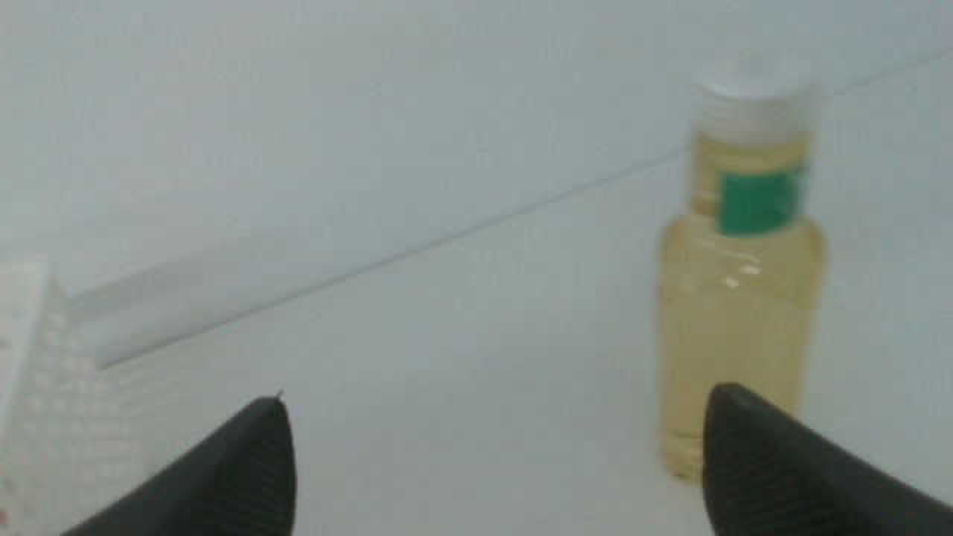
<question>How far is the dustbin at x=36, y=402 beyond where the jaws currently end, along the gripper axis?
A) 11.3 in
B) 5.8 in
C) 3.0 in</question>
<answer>B</answer>
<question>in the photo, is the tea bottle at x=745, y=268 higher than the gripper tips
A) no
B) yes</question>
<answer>B</answer>
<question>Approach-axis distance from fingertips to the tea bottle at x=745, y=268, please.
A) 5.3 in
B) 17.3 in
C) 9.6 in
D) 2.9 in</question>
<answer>A</answer>
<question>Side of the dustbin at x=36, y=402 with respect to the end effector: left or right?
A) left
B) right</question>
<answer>A</answer>
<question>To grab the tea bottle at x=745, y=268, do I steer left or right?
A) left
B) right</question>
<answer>B</answer>
